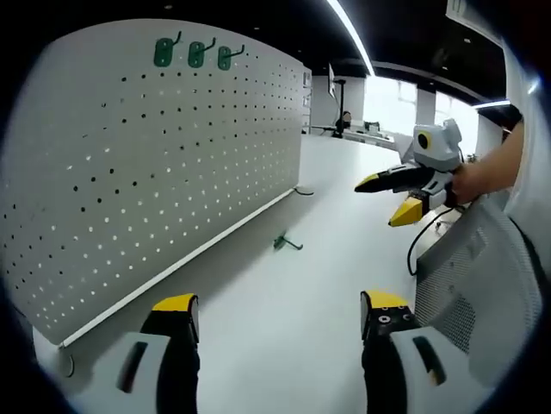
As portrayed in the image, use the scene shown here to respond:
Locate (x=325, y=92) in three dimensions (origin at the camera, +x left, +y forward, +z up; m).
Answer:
(-1.402, 4.401, 3.436)

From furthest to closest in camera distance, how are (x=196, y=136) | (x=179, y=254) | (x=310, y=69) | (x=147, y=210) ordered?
(x=310, y=69)
(x=179, y=254)
(x=196, y=136)
(x=147, y=210)

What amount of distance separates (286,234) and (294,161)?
0.23 meters

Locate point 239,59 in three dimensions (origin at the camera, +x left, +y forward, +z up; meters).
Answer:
(0.064, 0.223, 0.253)

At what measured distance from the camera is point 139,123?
14.8cm

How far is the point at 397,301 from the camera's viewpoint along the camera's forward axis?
73 mm

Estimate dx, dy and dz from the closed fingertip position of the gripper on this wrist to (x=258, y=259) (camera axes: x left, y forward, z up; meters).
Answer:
(0.029, 0.167, -0.029)

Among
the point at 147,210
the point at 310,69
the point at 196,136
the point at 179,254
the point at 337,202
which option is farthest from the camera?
the point at 310,69

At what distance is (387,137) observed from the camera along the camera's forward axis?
301.5 cm

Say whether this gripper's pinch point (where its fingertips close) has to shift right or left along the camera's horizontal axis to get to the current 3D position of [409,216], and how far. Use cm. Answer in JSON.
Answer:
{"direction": "right", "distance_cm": 14.8}

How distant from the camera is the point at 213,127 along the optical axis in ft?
0.80

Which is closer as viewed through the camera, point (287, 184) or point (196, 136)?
point (196, 136)

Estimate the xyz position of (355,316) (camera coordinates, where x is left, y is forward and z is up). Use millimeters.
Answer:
(-101, 195, -138)

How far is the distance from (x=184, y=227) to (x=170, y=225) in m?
0.03

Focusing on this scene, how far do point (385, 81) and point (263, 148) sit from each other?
5.90 meters

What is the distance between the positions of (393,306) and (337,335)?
14.6 cm

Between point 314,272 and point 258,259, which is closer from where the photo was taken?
point 314,272

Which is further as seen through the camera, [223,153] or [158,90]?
[223,153]

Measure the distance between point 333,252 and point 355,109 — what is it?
18.287 ft

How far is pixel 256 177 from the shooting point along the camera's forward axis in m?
0.37

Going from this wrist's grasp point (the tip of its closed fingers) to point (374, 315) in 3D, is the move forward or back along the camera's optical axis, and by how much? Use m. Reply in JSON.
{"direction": "back", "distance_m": 0.058}

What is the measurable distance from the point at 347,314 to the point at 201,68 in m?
0.39

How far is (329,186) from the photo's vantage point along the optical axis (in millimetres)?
567

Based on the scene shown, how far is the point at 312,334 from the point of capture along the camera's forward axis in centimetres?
17.8

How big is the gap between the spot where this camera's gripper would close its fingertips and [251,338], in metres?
0.11

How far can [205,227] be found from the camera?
0.29m

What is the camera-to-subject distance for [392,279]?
24.1cm
